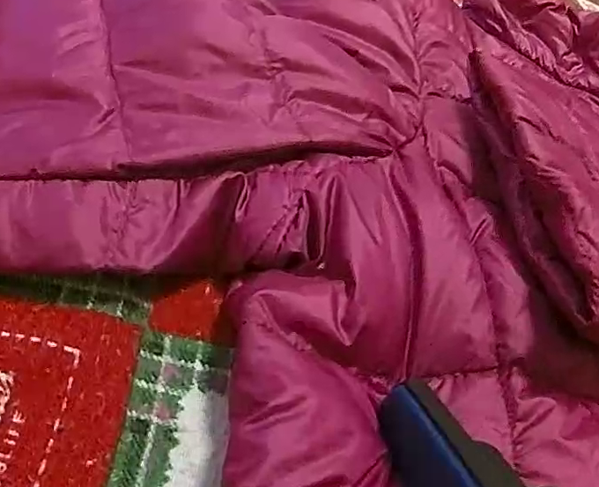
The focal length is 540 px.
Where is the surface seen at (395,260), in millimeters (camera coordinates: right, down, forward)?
(22, 4, 122)

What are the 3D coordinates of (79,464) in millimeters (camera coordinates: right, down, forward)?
(-40, 43, 91)

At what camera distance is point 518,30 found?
0.911 feet

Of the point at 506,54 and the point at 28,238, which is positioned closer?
the point at 28,238

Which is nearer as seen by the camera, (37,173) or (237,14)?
(37,173)

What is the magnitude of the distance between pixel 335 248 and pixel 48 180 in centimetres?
7.0

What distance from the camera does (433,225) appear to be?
0.14 m

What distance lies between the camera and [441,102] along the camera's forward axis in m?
0.19

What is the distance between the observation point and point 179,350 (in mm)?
115

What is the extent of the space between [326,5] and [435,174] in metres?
0.09

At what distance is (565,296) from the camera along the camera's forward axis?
0.12 meters

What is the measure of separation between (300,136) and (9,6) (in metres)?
0.12

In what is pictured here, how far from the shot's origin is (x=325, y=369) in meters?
0.11

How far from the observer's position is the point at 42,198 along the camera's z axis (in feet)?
0.38

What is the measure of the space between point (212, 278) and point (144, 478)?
52mm

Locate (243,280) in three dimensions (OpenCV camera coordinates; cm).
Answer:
(-1.3, 0.9, 12.8)

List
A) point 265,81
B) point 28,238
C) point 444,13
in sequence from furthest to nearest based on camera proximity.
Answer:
point 444,13
point 265,81
point 28,238

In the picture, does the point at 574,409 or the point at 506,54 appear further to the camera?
the point at 506,54

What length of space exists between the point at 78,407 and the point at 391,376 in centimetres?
6.7

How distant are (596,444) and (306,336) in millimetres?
79

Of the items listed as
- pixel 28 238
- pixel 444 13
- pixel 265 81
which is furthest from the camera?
pixel 444 13

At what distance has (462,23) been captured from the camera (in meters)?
0.27

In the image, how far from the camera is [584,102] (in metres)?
0.25
